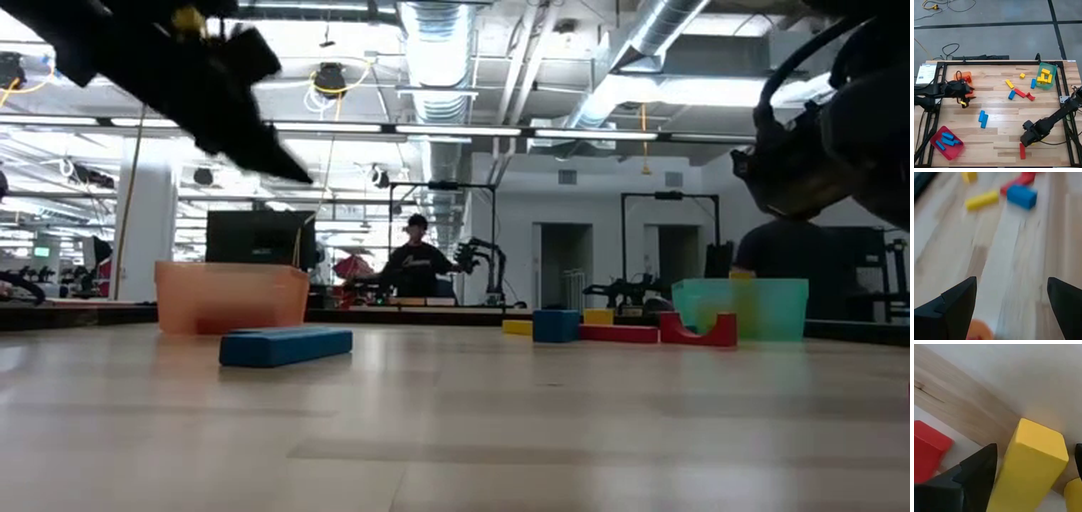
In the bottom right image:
Operator: How far are the tips of the gripper jaws from the yellow block @ <1033, 462>?
1) 1.4 centimetres 2) 0.6 centimetres 3) 2.9 centimetres 4) 0.3 centimetres
Robot: 3
Operator: Say the depth of the red block @ <916, 454>.
1) 22.7 centimetres 2) 46.7 centimetres 3) 11.0 centimetres 4) 96.3 centimetres
Robot: 3
Operator: Would a move to the left bring the gripper in line with the red block @ <916, 454>?
1) No 2) Yes
Robot: 2
